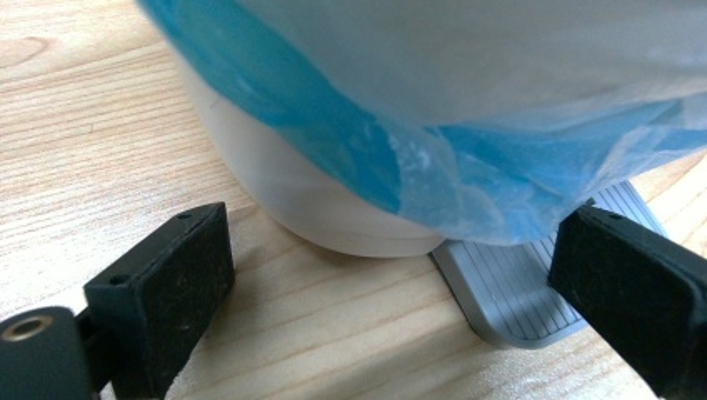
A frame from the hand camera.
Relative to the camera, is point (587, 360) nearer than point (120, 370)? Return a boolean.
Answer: false
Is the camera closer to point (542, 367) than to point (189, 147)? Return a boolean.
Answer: true
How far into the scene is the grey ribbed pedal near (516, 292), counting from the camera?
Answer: about 95 mm
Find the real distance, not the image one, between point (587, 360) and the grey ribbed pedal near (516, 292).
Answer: about 28 mm
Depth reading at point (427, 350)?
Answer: about 93 mm
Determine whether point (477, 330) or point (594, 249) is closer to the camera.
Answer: point (594, 249)
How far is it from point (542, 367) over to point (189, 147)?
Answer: about 120 mm
